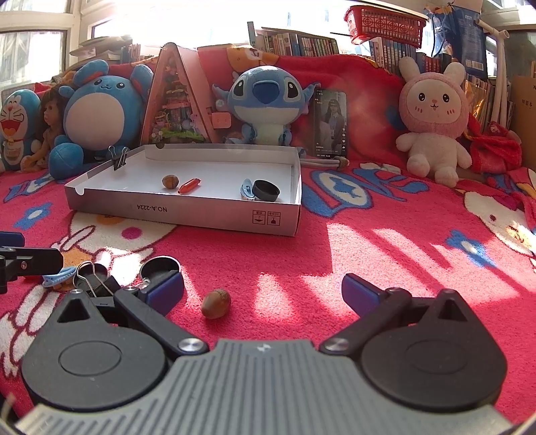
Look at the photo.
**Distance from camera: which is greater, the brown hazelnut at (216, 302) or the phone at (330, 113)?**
phone

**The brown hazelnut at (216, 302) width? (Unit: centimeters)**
1.9

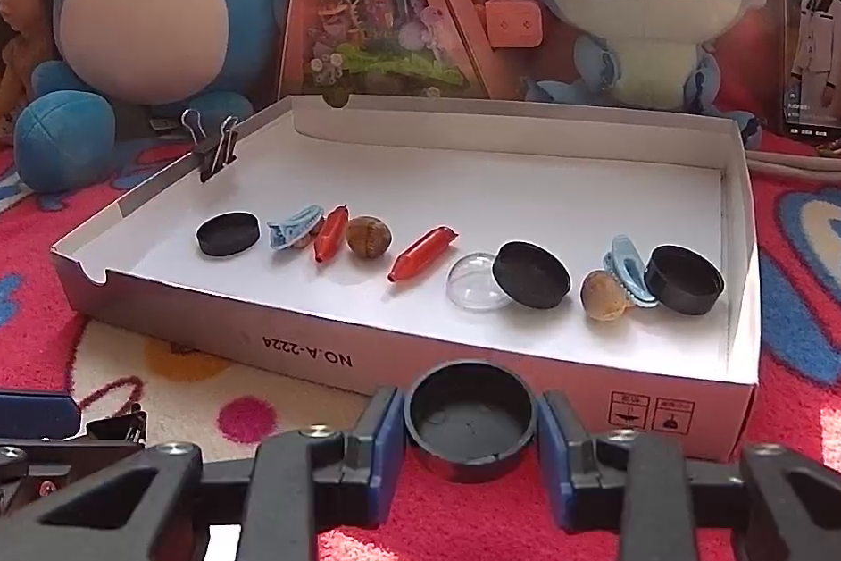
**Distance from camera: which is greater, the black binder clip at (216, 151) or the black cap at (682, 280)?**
black binder clip

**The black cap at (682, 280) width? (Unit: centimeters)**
3.3

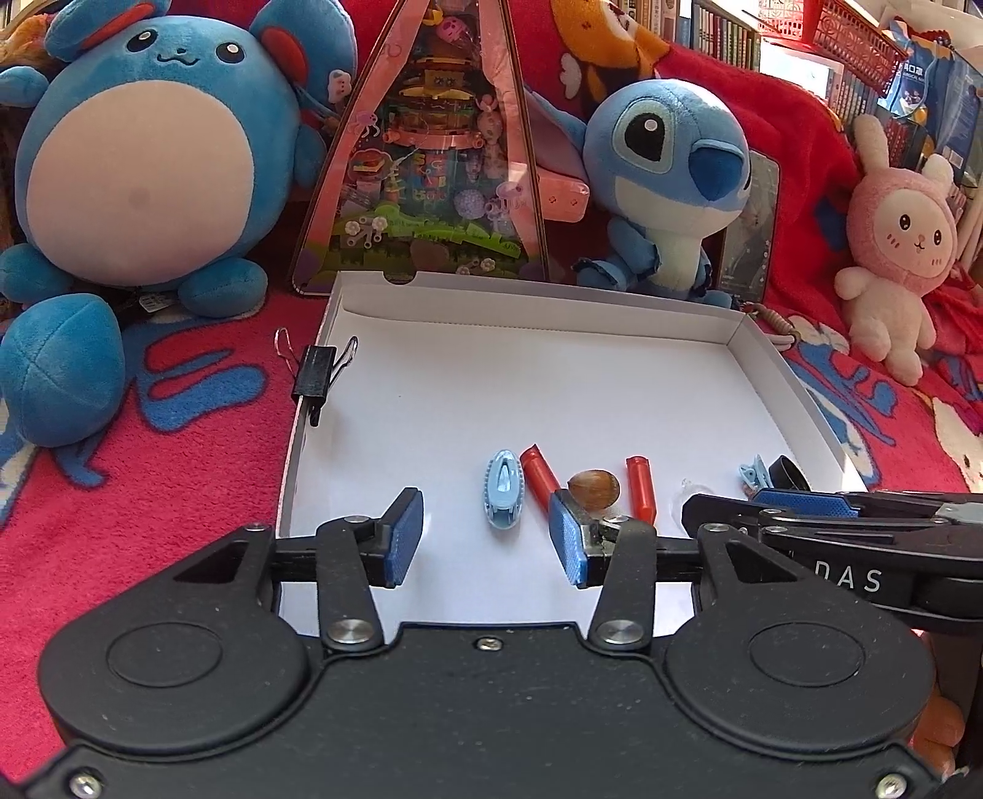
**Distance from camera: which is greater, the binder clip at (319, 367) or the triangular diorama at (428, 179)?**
triangular diorama

